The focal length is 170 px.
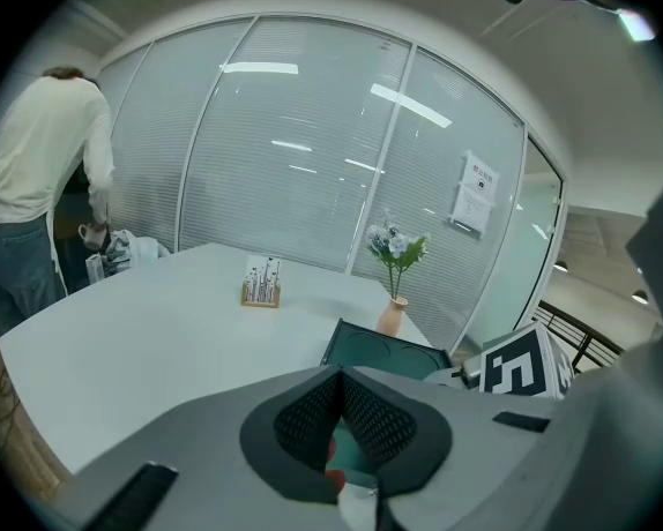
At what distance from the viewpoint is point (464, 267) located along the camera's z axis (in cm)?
104.6

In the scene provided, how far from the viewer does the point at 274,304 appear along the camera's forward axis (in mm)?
482

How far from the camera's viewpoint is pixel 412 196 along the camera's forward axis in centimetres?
92.7

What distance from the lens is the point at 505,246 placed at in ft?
3.260

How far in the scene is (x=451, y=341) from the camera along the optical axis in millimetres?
1212

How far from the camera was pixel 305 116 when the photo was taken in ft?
2.624

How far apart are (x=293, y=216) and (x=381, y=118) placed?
0.754 meters

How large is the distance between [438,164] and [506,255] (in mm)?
1061

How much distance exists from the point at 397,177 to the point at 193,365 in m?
1.128

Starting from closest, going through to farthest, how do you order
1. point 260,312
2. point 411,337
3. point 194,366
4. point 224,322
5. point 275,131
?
point 194,366
point 224,322
point 260,312
point 411,337
point 275,131

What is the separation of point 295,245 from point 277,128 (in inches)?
26.24

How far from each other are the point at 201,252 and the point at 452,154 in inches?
59.52

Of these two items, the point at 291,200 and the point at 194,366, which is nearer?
the point at 194,366

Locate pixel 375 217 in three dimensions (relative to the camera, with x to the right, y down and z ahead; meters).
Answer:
(0.250, -0.276, 0.957)

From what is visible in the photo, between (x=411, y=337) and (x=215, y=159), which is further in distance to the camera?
(x=215, y=159)

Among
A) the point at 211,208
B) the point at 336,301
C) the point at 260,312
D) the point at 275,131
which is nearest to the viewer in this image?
the point at 260,312

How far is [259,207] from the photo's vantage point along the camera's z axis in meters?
0.922

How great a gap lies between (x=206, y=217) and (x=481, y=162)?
70.98 inches

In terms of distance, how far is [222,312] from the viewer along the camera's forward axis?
39.2cm

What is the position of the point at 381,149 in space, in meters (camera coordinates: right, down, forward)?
(0.268, -0.650, 0.851)

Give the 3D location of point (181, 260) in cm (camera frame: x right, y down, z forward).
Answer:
(-60.1, -2.8, 59.0)

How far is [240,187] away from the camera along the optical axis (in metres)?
0.890
